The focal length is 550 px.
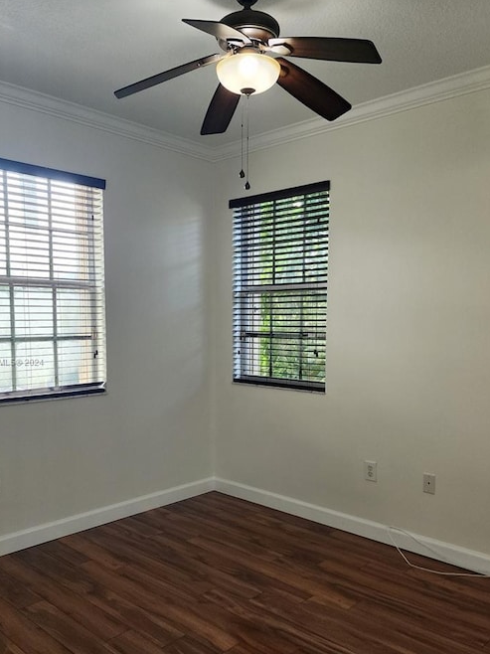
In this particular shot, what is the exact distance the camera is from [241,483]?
4.11m

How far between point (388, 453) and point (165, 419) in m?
1.57

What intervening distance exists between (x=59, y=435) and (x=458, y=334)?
239 cm

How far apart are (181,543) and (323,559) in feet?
2.79

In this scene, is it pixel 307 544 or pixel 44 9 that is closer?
pixel 44 9

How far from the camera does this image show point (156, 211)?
3.89 metres

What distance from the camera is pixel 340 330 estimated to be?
11.6 ft

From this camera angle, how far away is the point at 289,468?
3803 millimetres

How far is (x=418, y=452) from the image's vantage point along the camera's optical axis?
317 cm

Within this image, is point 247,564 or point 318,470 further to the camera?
point 318,470

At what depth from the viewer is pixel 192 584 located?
2737 mm

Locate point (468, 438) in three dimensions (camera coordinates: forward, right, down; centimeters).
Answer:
(298, 120, 60)

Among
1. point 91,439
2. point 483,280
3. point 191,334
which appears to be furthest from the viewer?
point 191,334

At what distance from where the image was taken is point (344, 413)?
138 inches

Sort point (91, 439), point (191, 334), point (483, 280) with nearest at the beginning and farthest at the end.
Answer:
point (483, 280) → point (91, 439) → point (191, 334)

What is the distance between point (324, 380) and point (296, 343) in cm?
34

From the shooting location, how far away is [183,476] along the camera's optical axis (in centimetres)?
408

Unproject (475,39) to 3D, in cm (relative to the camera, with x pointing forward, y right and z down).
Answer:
(259, 103, -128)

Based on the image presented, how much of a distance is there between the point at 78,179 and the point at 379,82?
1.81m

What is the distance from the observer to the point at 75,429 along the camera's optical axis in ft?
11.2

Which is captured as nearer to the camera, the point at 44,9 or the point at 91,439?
the point at 44,9

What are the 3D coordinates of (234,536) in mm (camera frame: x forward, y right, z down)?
(3362, -68, 1300)

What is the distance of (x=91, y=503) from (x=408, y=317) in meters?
2.28
